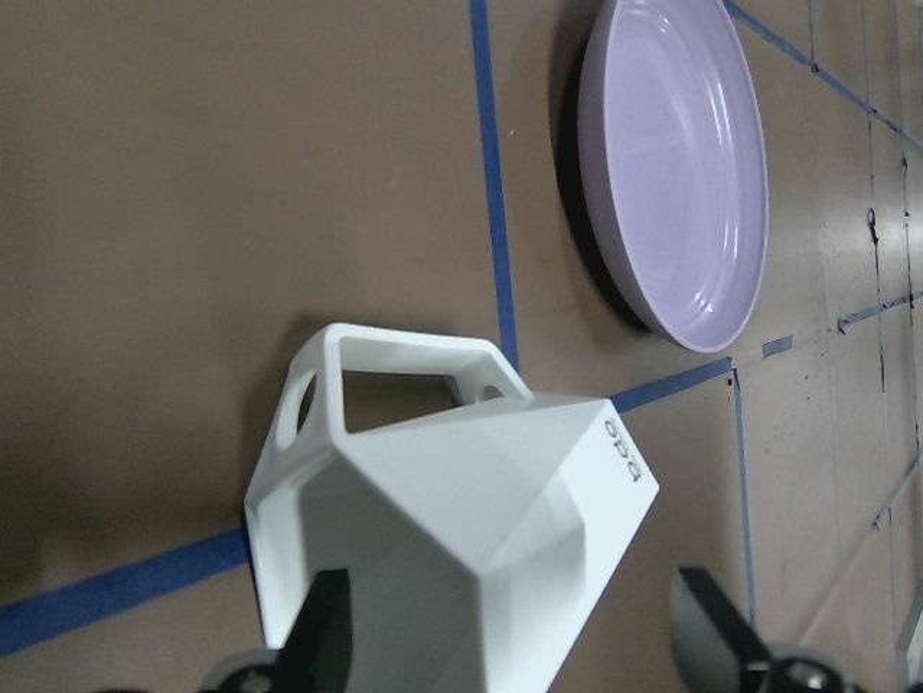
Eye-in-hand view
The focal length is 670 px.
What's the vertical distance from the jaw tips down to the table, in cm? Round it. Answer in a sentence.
The fingertips are 6 cm off the table.

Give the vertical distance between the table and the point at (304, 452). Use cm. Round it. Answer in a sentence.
Measured up from the table, the point at (304, 452) is at 3 cm.

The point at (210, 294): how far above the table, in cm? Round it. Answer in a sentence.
Relative to the table, the height of the point at (210, 294) is 0 cm.

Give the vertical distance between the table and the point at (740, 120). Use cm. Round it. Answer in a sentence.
Relative to the table, the height of the point at (740, 120) is 2 cm.

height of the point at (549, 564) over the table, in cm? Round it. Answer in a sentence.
Relative to the table, the height of the point at (549, 564) is 7 cm.

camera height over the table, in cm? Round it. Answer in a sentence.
The camera is 16 cm above the table.

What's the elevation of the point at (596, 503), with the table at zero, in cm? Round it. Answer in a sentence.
Measured up from the table, the point at (596, 503) is at 7 cm.

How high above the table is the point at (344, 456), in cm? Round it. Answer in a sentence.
Measured up from the table, the point at (344, 456) is at 4 cm.

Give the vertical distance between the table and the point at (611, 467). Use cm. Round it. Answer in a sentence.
The point at (611, 467) is 6 cm above the table.

